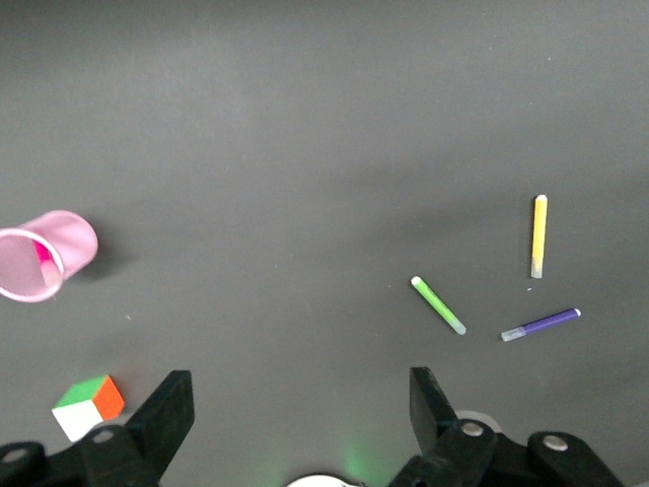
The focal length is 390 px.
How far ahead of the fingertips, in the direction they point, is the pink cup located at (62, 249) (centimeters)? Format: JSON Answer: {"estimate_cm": 30.7}
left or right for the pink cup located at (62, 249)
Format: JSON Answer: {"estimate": "left"}
